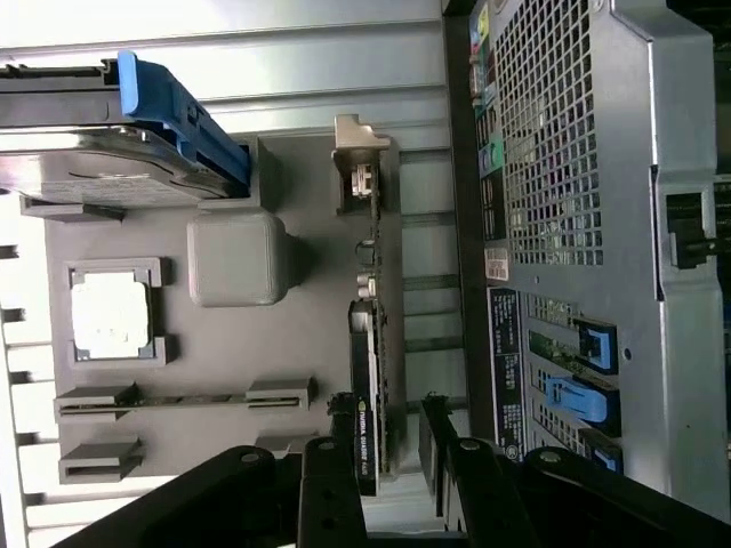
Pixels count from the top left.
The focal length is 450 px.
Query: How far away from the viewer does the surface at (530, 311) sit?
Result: 10.0 in
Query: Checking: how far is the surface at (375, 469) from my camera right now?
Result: 8.1 in
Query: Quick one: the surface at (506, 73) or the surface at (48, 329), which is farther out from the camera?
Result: the surface at (48, 329)
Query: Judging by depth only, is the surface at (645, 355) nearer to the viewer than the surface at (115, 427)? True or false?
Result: true
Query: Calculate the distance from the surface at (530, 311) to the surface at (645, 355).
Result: 5.2 in
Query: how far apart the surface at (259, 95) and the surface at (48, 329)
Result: 7.7 in
